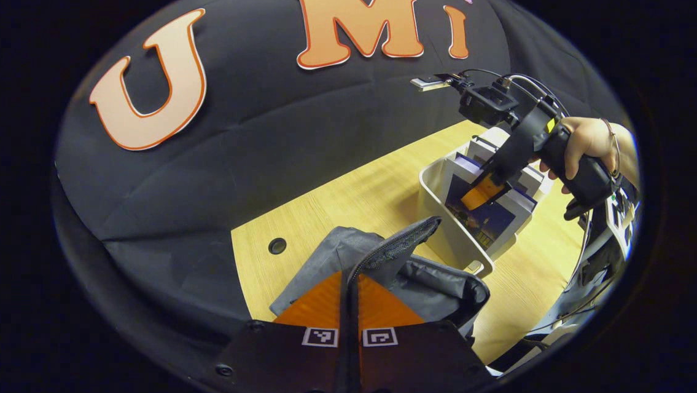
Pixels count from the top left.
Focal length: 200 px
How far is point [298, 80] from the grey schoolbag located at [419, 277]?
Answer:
Somewhere around 523 millimetres.
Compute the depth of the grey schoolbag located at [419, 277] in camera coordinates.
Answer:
347 millimetres from the camera.
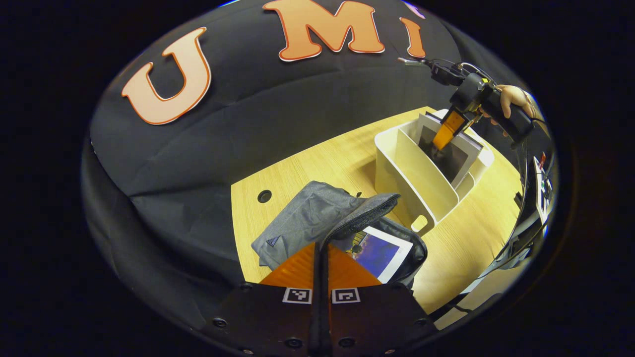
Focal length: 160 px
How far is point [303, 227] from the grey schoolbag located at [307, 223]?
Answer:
Somewhere around 17 millimetres.
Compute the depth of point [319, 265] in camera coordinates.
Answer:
100 millimetres from the camera.
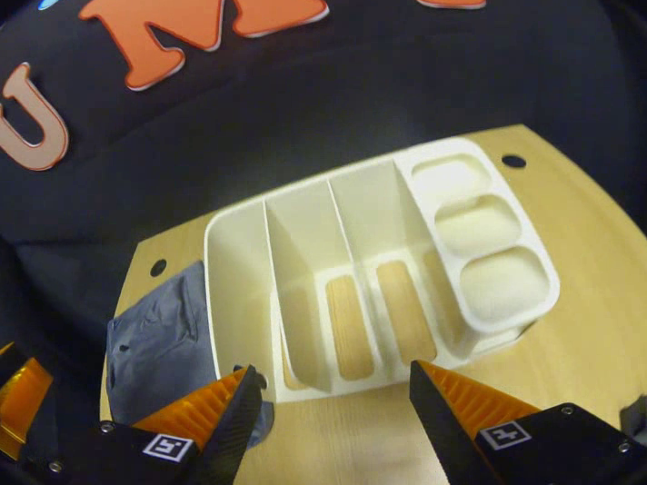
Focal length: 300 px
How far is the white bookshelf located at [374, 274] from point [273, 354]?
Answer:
Somewhere around 206 millimetres.
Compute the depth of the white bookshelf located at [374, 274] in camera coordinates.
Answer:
438 millimetres from the camera.
